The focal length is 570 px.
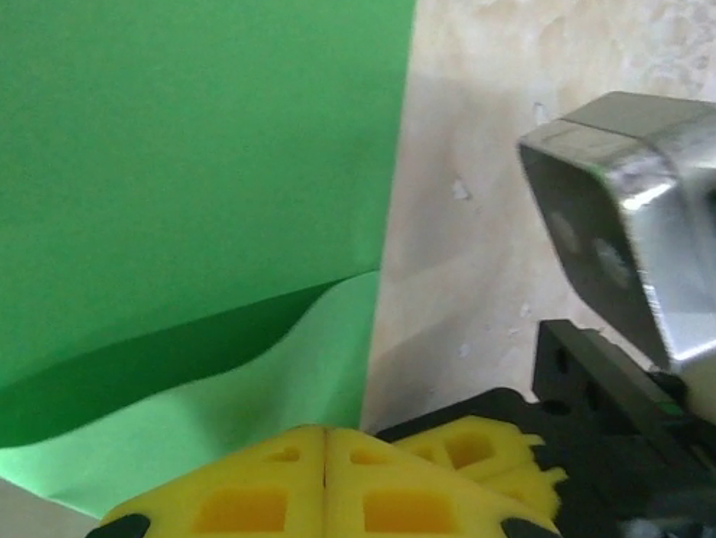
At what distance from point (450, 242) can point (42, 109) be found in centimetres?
11.2

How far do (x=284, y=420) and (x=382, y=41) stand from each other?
0.077 metres

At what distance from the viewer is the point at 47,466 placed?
2.94 inches

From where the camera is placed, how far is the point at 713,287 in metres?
0.093

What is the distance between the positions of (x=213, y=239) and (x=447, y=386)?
0.110m

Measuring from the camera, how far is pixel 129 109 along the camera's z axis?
73 millimetres

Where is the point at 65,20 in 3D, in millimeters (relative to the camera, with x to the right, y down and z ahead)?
(-34, -29, 63)

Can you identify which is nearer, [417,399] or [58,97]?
[58,97]

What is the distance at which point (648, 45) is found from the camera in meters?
0.263

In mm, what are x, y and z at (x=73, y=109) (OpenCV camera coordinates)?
(-35, -20, 67)

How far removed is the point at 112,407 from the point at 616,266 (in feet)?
0.282

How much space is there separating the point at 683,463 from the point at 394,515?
66mm

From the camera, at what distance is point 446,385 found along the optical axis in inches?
6.99

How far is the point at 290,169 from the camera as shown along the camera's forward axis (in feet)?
0.327

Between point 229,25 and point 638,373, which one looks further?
point 638,373

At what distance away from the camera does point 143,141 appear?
0.248ft

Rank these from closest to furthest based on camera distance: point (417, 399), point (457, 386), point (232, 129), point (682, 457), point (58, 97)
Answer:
point (58, 97) → point (232, 129) → point (682, 457) → point (417, 399) → point (457, 386)

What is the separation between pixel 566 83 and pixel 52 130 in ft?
0.570

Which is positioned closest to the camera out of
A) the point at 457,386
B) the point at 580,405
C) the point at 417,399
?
the point at 580,405

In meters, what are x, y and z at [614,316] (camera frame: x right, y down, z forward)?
(0.050, 0.009, 0.116)

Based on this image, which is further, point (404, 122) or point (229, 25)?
point (404, 122)

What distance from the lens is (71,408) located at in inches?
3.04

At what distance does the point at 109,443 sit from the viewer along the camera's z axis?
8.1 cm
